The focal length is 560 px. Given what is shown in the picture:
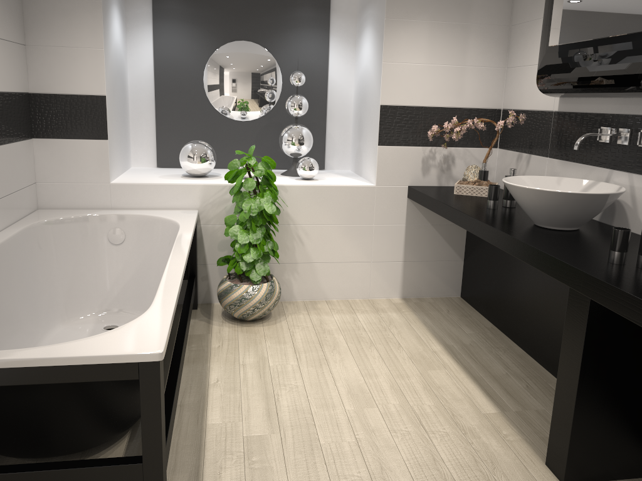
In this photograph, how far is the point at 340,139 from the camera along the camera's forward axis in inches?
184

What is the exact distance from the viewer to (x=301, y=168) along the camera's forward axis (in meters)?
4.00

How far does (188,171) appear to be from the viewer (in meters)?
3.94

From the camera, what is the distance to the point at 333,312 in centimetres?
382

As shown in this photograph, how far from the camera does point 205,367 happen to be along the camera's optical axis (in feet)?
9.75

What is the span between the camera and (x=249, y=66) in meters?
4.34

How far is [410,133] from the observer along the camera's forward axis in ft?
12.7

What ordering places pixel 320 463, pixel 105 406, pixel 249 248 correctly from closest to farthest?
pixel 105 406 → pixel 320 463 → pixel 249 248

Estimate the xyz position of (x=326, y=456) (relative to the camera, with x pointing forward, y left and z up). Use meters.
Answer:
(2.27, -0.02, -0.96)

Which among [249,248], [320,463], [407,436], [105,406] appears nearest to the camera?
[105,406]

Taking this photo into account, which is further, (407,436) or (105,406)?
(407,436)

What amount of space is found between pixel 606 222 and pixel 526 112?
1.05 m

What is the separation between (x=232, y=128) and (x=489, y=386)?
2.76 meters

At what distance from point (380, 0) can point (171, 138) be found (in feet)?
6.27

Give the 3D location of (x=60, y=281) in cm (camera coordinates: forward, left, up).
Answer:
(337, 158, -36)

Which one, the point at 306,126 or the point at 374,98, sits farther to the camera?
the point at 306,126

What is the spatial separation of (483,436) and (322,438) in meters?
0.71

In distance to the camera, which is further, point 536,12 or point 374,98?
point 374,98

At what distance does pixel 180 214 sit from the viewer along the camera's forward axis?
3.55 metres

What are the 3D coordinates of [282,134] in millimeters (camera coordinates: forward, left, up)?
(4196, 291, 665)

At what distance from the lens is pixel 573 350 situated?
2.08 m

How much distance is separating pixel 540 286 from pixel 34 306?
2.85 m

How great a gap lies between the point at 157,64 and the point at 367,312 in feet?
8.07
